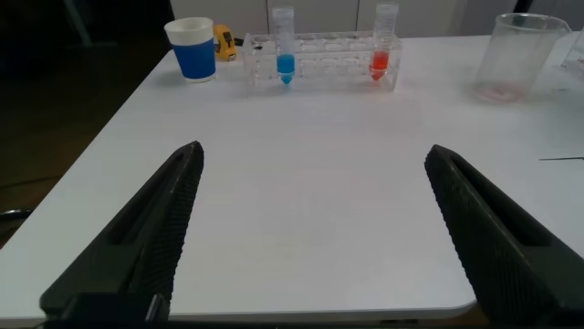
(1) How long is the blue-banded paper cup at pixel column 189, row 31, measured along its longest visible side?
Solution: 4.2 inches
